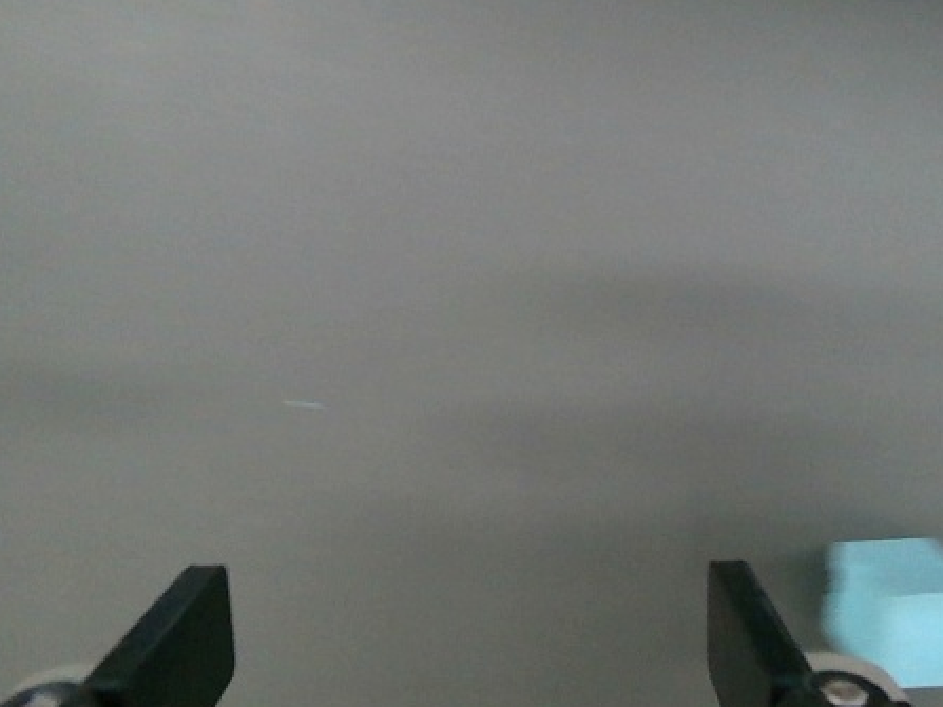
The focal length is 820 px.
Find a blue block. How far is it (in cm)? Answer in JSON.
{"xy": [908, 608], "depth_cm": 44.4}
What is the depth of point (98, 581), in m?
0.47
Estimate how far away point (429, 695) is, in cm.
50.6
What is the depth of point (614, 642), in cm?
50.7
